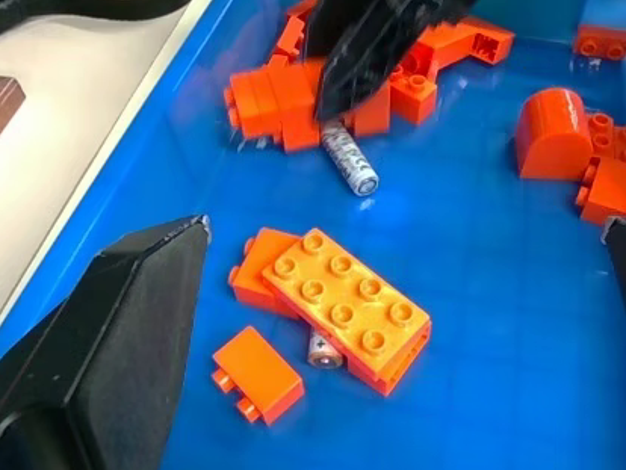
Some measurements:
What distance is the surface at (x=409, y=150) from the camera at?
11.2 inches

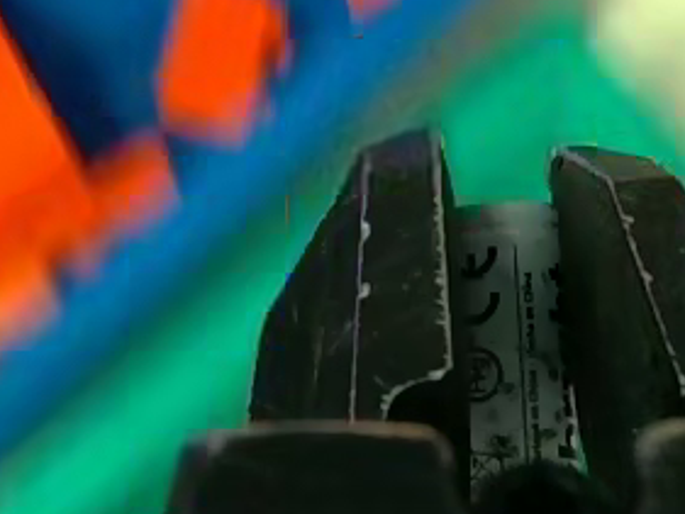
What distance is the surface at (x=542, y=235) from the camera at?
3.9 inches

